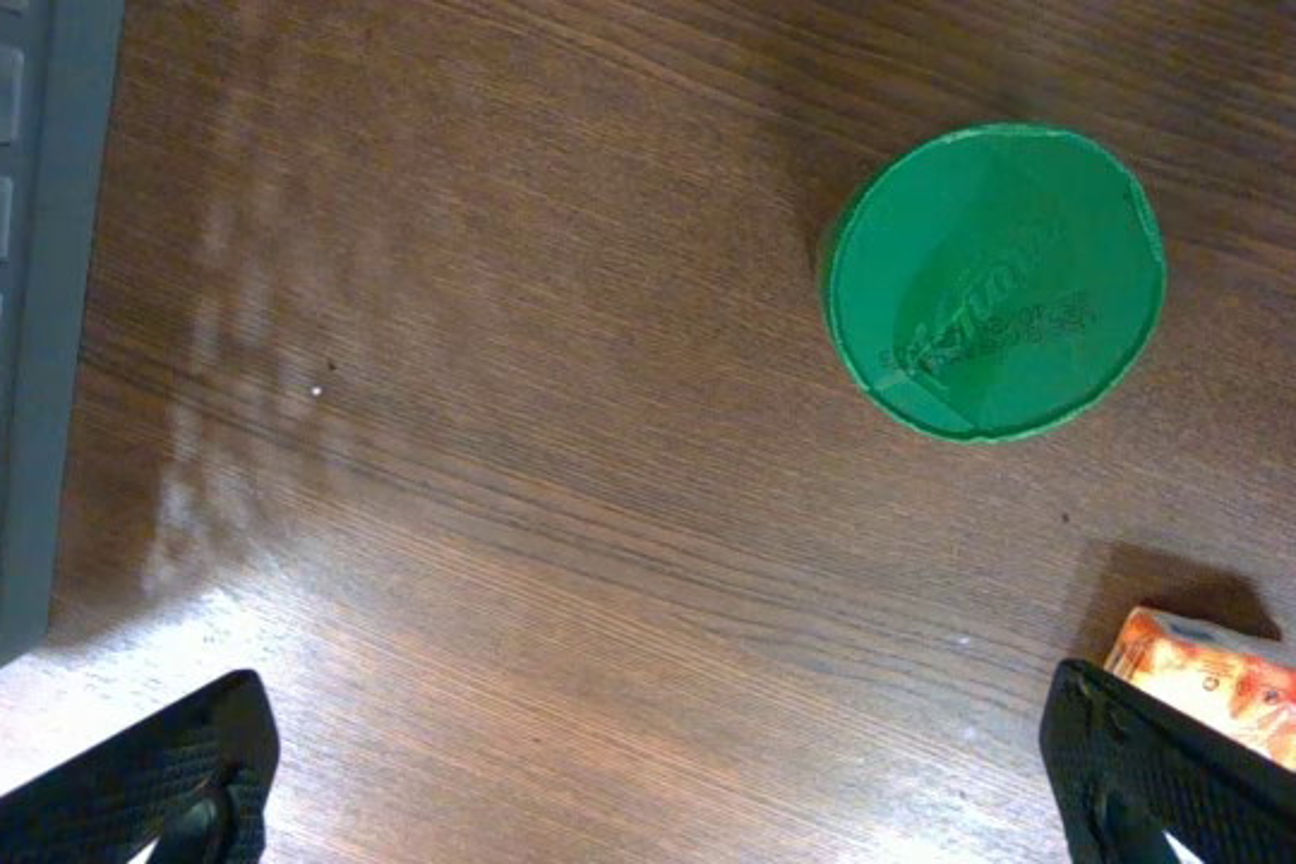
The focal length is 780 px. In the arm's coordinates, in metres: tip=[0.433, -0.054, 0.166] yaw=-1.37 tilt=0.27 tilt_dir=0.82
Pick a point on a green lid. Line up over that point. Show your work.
Green lid: pixel (994, 250)
Where the gripper would land: (743, 415)
Gap right in the image ~ 0.054 m
Gap up in the image ~ 0.055 m
Image right, in the arm's axes = (cos(yaw), sin(yaw)) = (cos(-1.37), sin(-1.37)) = (0.199, -0.980)
Image up, in the arm's axes = (-sin(yaw), cos(yaw)) = (0.980, 0.199)
Move = gap right * image right + gap up * image up = 0.054 * (0.199, -0.980) + 0.055 * (0.980, 0.199) = (0.065, -0.042) m
Goal = tip + move = (0.433, -0.054) + (0.065, -0.042) = (0.498, -0.096) m
Distance to move = sqrt(0.065**2 + (-0.042)**2) = 0.077 m
Lined up before the move (within 0.02 m)? 0.077 >= 0.02, so no
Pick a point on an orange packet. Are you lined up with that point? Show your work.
Orange packet: pixel (1182, 658)
Where the gripper would land: (743, 415)
Gap right in the image ~ 0.134 m
Gap up in the image ~ -0.062 m
Image right, in the arm's axes = (cos(yaw), sin(yaw)) = (cos(-1.37), sin(-1.37)) = (0.199, -0.980)
Image up, in the arm's axes = (-sin(yaw), cos(yaw)) = (0.980, 0.199)
Move = gap right * image right + gap up * image up = 0.134 * (0.199, -0.980) + (-0.062) * (0.980, 0.199) = (-0.034, -0.144) m
Goal = tip + move = (0.433, -0.054) + (-0.034, -0.144) = (0.399, -0.198) m
Distance to move = sqrt((-0.034)**2 + (-0.144)**2) = 0.148 m
Lined up (within 0.02 m)? 0.148 >= 0.02, so no
